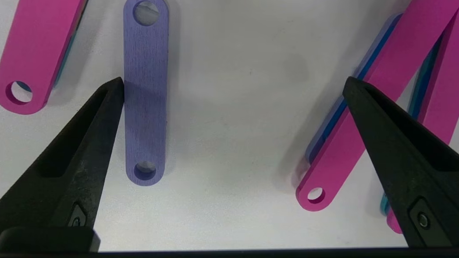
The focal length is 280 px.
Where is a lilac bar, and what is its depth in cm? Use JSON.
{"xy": [145, 86], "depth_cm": 12.1}
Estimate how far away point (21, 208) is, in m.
0.064
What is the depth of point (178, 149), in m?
0.139
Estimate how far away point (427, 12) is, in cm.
12.3
